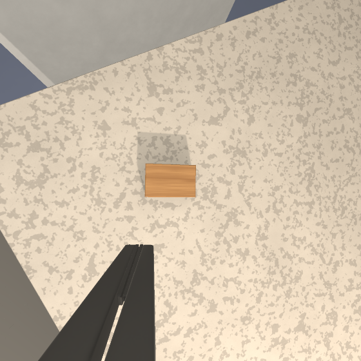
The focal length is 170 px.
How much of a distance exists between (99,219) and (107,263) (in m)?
0.053

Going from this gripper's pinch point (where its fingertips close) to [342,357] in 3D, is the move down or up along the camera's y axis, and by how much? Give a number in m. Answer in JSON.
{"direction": "down", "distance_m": 0.222}

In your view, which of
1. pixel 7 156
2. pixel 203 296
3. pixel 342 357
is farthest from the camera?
pixel 342 357

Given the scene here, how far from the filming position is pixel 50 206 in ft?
0.632

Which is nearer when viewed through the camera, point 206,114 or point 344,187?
point 206,114

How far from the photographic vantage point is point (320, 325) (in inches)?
9.78

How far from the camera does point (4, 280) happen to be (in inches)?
19.14

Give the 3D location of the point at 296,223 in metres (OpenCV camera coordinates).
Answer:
(0.166, 0.061, 0.246)

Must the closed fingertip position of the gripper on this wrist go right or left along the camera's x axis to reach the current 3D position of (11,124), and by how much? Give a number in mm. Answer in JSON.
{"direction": "left", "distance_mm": 162}

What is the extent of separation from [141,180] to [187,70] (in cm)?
15.6

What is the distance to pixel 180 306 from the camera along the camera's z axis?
0.215 meters

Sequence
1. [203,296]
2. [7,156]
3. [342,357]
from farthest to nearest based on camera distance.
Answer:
1. [342,357]
2. [203,296]
3. [7,156]

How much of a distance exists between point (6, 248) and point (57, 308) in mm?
539

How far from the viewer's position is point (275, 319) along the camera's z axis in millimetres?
236

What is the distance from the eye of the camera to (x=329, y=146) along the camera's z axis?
259mm

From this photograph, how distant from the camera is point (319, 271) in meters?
0.250

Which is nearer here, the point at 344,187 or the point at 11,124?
the point at 11,124

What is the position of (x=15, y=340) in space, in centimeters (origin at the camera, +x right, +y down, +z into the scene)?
(-42.5, 41.3, 44.2)

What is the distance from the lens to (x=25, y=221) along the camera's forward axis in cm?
18.8

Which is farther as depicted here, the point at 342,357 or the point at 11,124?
the point at 342,357

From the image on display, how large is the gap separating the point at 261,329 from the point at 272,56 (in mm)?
381

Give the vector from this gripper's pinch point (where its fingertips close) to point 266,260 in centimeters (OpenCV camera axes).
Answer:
(14.4, 7.0, 13.5)

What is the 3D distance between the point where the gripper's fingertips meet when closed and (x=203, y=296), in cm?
16.9

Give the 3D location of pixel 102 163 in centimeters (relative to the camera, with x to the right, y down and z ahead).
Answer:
(-9.2, -2.0, 20.3)

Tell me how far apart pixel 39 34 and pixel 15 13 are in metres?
0.064

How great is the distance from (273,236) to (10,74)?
49.81 inches

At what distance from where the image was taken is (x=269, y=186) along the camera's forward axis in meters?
0.240
